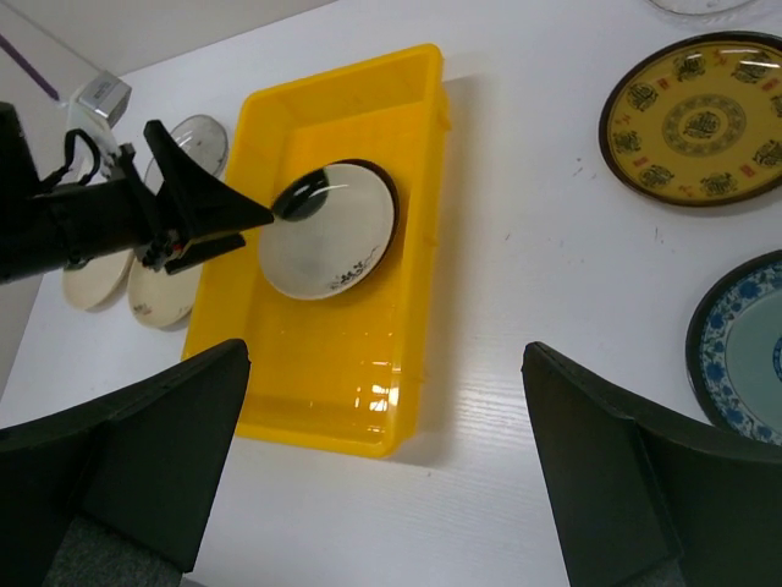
Measuring sideways from the blue-patterned plate at 747,349, which edge of the frame, left or right, could a ruler reach only in the longest distance? left
For the longest reach from an image edge to the dark brown plate at 699,120, should the arm enter from the right or left edge? left
Is the blue-patterned plate at 747,349 closer to the image's right edge than to its left edge? yes
